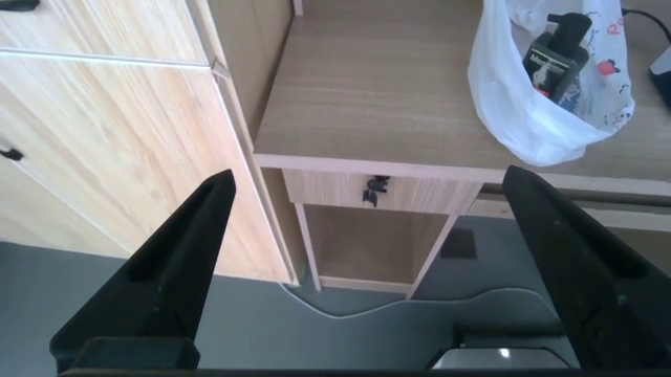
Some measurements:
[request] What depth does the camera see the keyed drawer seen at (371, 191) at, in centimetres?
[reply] 48.9 cm
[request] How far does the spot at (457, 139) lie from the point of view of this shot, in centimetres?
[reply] 45.4 cm
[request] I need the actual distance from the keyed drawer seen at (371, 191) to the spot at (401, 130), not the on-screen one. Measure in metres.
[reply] 0.091 m
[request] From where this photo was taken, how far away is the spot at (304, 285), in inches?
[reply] 42.0 in
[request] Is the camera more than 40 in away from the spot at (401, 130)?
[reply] no
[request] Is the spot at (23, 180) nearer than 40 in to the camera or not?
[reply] yes
